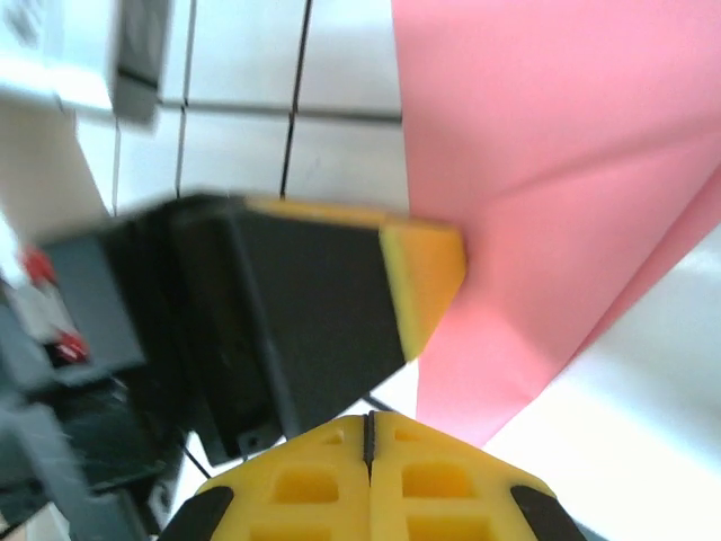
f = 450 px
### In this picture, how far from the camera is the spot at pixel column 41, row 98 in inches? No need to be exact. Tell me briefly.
It's about 3 inches away.

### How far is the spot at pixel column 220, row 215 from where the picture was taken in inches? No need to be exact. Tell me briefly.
About 4 inches.

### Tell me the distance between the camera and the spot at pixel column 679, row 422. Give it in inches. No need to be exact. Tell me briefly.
Around 4 inches.

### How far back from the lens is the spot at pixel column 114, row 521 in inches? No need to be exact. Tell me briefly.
Approximately 3 inches.

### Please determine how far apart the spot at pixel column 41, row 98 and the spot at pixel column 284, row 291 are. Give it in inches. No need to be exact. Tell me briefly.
Around 2 inches, point to point.

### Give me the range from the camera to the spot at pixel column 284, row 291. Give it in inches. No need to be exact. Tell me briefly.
Estimated at 4 inches.

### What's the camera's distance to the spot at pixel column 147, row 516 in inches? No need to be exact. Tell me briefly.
Depth: 3 inches.

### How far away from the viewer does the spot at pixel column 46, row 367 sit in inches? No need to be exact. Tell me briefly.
It's about 3 inches away.

